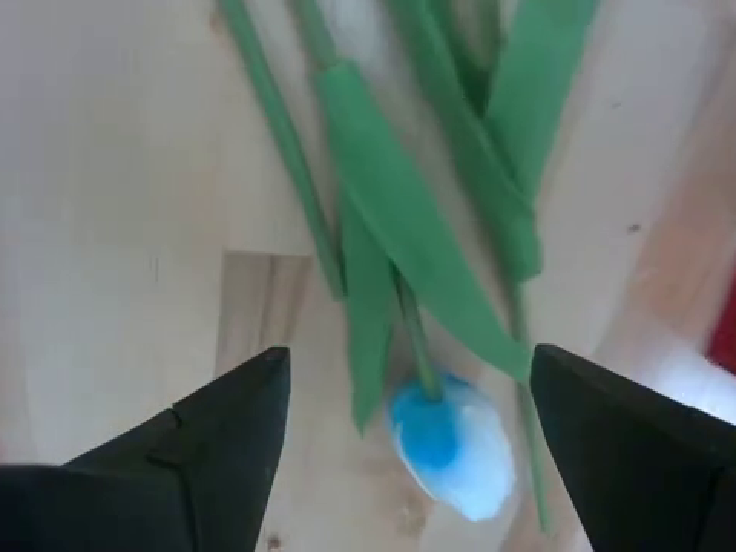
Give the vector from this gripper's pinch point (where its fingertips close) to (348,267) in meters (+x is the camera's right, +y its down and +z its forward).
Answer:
(-0.015, -0.021, 0.024)

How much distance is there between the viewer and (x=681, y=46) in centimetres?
13.2

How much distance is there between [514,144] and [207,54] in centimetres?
7.6

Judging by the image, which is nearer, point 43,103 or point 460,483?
point 43,103

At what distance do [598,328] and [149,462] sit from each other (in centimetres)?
15.8

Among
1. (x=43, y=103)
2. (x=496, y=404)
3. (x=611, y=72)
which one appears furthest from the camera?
(x=496, y=404)

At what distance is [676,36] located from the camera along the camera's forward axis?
5.15 inches

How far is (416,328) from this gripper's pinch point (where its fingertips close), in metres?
0.04

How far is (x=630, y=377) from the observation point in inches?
7.56

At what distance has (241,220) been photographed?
0.12 m

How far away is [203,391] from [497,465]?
0.10 metres

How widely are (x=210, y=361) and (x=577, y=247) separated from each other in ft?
0.38

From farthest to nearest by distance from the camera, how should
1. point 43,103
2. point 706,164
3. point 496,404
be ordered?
point 496,404
point 706,164
point 43,103

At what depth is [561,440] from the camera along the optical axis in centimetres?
9.3

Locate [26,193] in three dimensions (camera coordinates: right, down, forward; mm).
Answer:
(-74, -18, 107)

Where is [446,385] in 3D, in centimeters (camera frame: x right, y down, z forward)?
(2.4, 3.3, 15.0)

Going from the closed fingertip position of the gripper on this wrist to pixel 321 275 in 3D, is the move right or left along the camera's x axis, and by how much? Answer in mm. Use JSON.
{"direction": "left", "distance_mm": 23}

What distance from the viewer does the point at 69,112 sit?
102 mm

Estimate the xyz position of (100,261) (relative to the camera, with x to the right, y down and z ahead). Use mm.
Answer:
(-64, -3, 118)

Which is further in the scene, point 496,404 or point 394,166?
point 496,404

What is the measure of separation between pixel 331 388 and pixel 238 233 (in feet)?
0.19

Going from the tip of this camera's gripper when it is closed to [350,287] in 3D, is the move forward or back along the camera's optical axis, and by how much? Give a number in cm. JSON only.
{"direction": "forward", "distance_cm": 2.7}

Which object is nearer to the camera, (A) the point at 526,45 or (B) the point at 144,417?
(A) the point at 526,45

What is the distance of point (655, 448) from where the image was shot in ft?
0.22

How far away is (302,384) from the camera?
0.494 feet

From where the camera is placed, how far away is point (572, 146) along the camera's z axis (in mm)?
138
